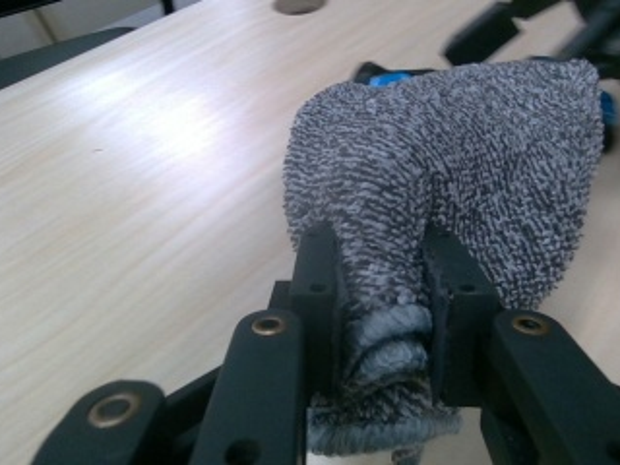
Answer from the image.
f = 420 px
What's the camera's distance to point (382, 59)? Approx. 12.1 inches.
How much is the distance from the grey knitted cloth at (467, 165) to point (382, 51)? Approx. 9.7 inches.
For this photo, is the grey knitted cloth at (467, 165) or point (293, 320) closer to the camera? Point (293, 320).
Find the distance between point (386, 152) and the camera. Approx. 3.9 inches.
